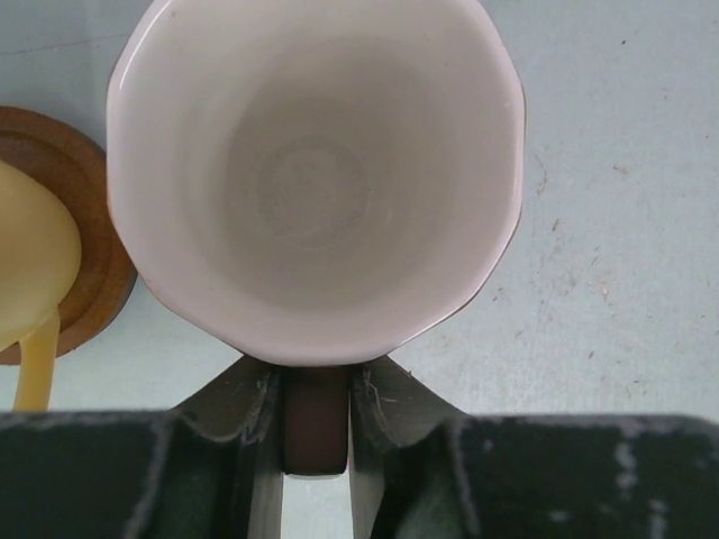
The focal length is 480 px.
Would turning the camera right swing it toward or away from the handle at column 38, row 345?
away from
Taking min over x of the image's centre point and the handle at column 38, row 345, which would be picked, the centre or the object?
the object
